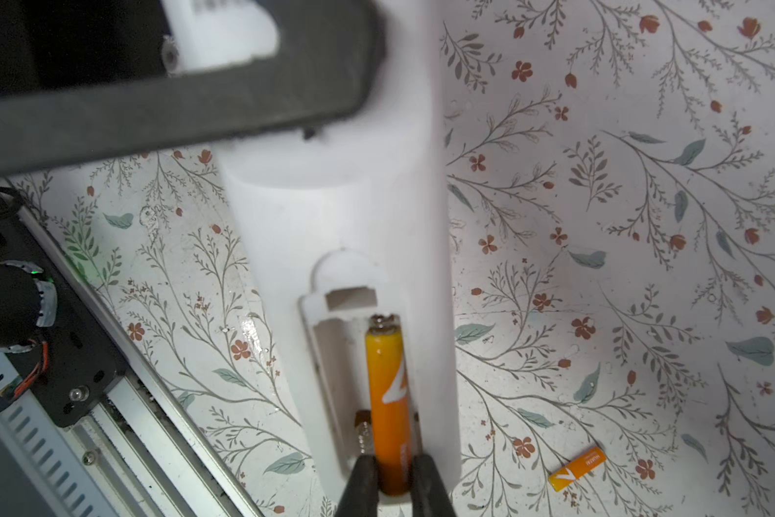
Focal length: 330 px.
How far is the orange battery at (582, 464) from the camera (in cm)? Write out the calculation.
Physical span ≈ 4.3 cm
Endpoints: (552, 485), (603, 451)
Span in pixels = sqrt((603 - 552)^2 + (485 - 451)^2) = 61 px
Depth = focal length * physical span / span in pixels = 330 * 4.3 / 61 = 23.3 cm
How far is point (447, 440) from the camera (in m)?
0.098
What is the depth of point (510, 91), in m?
0.267
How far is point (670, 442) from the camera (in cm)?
24.2
